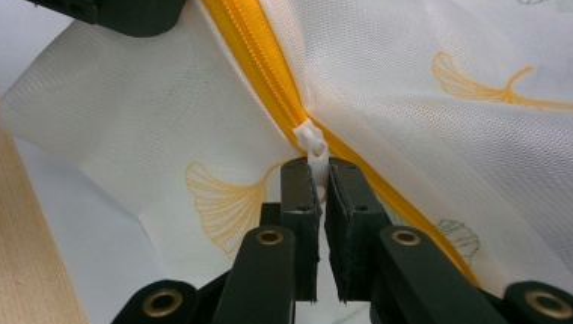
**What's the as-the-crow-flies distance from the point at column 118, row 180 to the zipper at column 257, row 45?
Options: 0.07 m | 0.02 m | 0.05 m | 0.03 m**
0.07 m

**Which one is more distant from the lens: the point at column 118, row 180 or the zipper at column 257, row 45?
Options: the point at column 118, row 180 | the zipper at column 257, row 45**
the point at column 118, row 180

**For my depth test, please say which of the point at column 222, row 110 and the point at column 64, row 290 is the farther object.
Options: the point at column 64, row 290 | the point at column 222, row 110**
the point at column 64, row 290

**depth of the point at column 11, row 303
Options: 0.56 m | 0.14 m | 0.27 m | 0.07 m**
0.14 m

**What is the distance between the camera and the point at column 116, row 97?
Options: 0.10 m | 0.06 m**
0.10 m

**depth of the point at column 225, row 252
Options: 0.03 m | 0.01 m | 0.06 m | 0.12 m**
0.12 m

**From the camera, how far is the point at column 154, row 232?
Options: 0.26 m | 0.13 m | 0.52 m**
0.13 m

